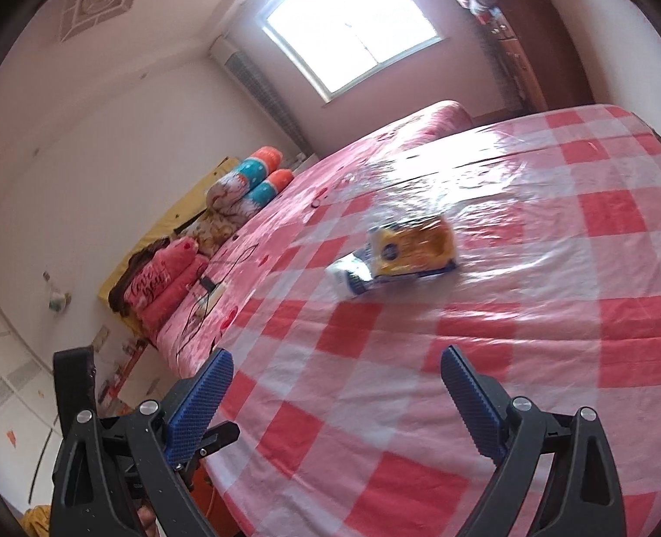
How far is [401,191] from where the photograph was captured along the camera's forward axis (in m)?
0.363

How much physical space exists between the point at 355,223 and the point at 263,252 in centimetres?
70.2

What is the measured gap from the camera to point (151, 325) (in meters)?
1.452

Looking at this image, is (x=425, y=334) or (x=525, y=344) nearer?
(x=525, y=344)

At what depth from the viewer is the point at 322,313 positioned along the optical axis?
0.278 meters

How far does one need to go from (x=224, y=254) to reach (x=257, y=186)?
2.388 ft

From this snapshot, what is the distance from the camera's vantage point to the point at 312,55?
2223 mm

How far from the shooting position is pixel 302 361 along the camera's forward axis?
9.52 inches

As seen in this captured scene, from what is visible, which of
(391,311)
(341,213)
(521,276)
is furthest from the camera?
(341,213)

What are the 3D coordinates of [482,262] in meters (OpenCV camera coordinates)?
(0.118, -0.005, 0.185)

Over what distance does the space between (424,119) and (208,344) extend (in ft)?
4.169

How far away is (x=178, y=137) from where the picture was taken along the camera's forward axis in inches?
86.27

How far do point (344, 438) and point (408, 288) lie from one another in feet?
0.429

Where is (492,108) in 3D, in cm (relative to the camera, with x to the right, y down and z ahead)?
(142.9, -145.4, 175.1)

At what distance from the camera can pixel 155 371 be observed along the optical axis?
4.992 ft

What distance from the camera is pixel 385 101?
223.0cm

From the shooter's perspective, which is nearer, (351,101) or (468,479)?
(468,479)
